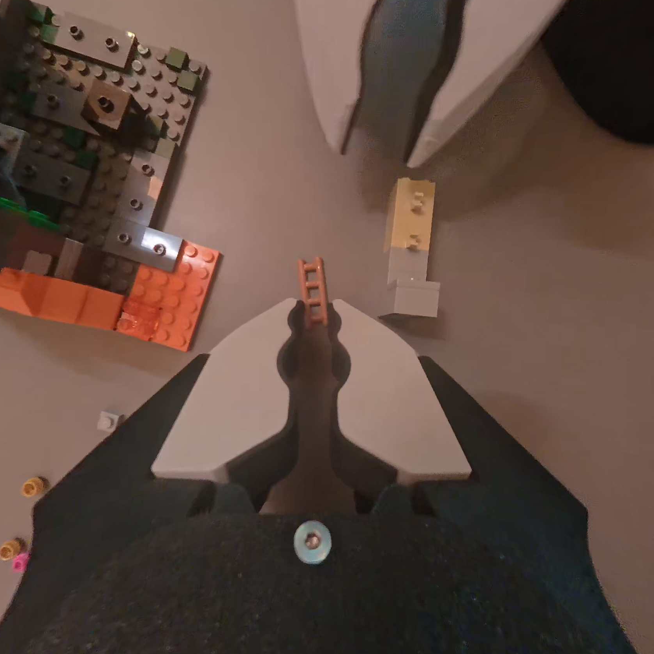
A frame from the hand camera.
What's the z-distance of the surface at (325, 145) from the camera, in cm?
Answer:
14.8
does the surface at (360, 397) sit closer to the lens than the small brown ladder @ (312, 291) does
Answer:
yes
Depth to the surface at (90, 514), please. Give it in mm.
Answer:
54
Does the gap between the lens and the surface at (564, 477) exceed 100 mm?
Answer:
yes
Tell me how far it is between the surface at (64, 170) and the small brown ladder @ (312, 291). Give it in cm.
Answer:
12.3
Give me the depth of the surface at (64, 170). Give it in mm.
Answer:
136
